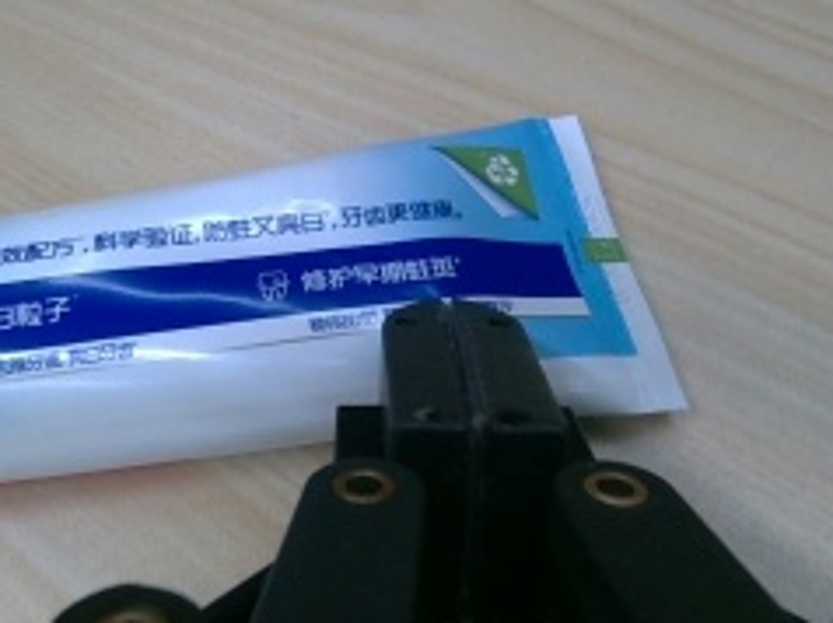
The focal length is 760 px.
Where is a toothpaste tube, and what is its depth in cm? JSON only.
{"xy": [138, 330], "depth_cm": 11.2}
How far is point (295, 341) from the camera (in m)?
0.11
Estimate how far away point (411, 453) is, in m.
0.07
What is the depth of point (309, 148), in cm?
15.5
